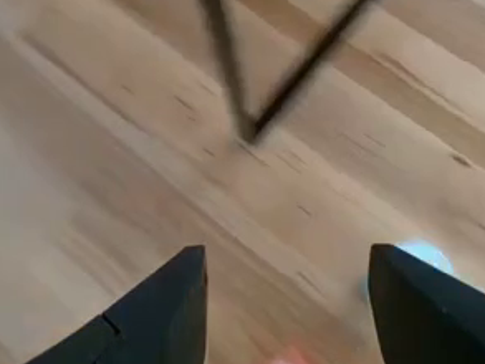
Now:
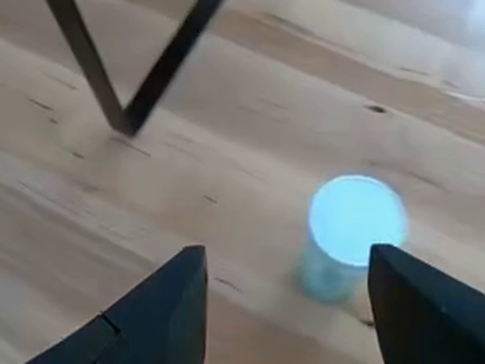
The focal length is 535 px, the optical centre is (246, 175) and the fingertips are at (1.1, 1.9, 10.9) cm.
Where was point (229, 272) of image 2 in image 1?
[310, 272]
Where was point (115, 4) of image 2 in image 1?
[254, 21]
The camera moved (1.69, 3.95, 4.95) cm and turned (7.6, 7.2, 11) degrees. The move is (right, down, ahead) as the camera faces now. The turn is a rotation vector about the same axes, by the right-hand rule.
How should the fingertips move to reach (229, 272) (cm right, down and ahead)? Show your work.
In image 1: (310, 272)
Lens distortion: small
Without the rotation = (310, 272) rotated by (-7.6, -7.2, -11) degrees = (268, 338)
Disparity in y = 338 − 272 = 66 px
Pixels from centre = 338 − 175 = 163 px
Depth = (focal length × move down − pixels from centre × move ahead) ÷ disparity = (535 × 3.95 − 163 × 4.95) ÷ 66 = (2113.25 − 806.85) ÷ 66 = 1306.4 ÷ 66 = 19.8 cm
Right of the camera = (x − centre x) × depth ÷ focal length = (229 − 246) × 19.8 ÷ 535 = -0.6 cm
Down from the camera = (y − centre y) × depth ÷ focal length = (272 − 175) × 19.8 ÷ 535 = 3.6 cm
Offset = (right, down, depth) − fingertips = (-0.6, 3.6, 19.8) − (1.1, 1.9, 10.9) = (-1.7, 1.7, 8.9) cm
Is that point where the fingertips would close? no
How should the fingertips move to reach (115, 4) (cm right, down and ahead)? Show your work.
In image 1: (254, 21)
Lens distortion: small
Without the rotation = (254, 21) rotated by (-7.6, -7.2, -11) degrees = (165, 102)
Disparity in y = 102 − 4 = 98 px
Pixels from centre = 102 − 175 = -73 px
Depth = (focal length × move down − pixels from centre × move ahead) ÷ disparity = (535 × 3.95 − (-73) × 4.95) ÷ 98 = (2113.25 − (-361.35)) ÷ 98 = 2474.6 ÷ 98 = 25.3 cm
Right of the camera = (x − centre x) × depth ÷ focal length = (115 − 246) × 25.3 ÷ 535 = -6.2 cm
Down from the camera = (y − centre y) × depth ÷ focal length = (4 − 175) × 25.3 ÷ 535 = -8.1 cm
Offset = (right, down, depth) − fingertips = (-6.2, -8.1, 25.3) − (1.1, 1.9, 10.9) = (-7.3, -10.0, 14.4) cm
Is that point where the fingertips would close? no
